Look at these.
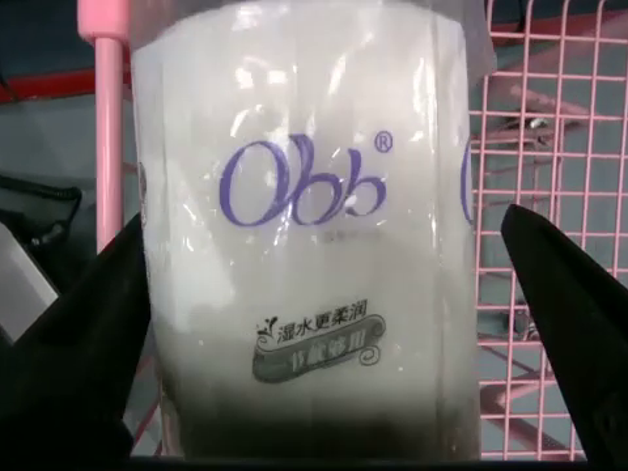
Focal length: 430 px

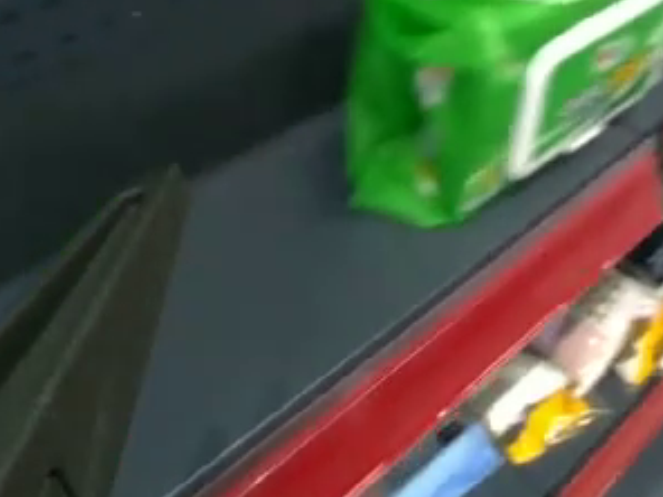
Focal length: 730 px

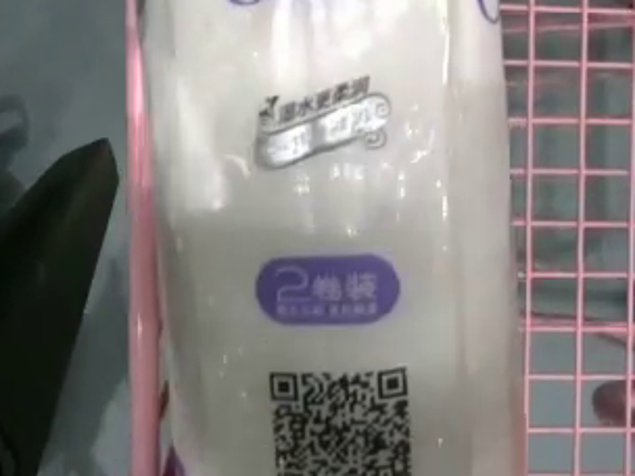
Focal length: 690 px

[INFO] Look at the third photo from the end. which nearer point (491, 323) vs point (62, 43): point (62, 43)
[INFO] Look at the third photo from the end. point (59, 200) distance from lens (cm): 71.0
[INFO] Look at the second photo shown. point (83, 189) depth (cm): 40.2
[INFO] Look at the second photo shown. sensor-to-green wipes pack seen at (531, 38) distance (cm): 27.3
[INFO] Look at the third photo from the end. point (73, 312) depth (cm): 8.0
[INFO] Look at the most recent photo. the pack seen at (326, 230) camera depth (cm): 12.8
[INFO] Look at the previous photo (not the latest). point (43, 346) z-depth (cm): 9.1
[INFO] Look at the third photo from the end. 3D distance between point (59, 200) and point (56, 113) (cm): 16.3
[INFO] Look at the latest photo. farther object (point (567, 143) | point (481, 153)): point (567, 143)
